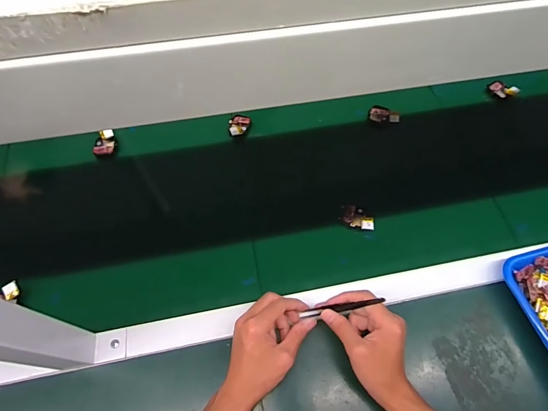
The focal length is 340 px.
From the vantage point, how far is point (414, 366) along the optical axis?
44.6 cm

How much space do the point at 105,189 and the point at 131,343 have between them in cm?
38.2

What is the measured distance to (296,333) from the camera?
1.396ft

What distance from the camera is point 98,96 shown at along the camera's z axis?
0.151 m

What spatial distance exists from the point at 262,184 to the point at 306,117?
0.153 m

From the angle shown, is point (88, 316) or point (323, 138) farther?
point (323, 138)

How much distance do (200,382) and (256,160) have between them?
393 mm

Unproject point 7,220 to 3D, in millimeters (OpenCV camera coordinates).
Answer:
(-435, 25, 576)

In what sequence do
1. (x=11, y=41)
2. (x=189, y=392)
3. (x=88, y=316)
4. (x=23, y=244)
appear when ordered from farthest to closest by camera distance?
(x=23, y=244), (x=88, y=316), (x=189, y=392), (x=11, y=41)

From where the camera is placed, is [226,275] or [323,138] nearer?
[226,275]

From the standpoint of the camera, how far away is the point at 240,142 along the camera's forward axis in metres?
0.647

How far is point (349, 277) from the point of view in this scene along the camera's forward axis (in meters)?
0.508

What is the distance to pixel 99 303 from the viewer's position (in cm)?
51.1

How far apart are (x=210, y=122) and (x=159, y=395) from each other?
44.2 centimetres

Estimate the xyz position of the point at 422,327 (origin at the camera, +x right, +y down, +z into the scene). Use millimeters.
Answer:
(205, 168, 465)

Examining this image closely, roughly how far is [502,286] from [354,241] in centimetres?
21.4

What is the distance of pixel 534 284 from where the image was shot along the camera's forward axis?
0.461 meters

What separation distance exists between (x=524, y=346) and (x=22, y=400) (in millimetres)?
642

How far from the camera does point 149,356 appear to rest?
0.455 meters

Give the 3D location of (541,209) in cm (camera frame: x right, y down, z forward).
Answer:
(45.4, 0.8, 56.8)

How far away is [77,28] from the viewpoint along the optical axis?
132mm

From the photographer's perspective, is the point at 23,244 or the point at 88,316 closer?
the point at 88,316

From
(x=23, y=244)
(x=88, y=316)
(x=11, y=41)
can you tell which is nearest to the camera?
(x=11, y=41)
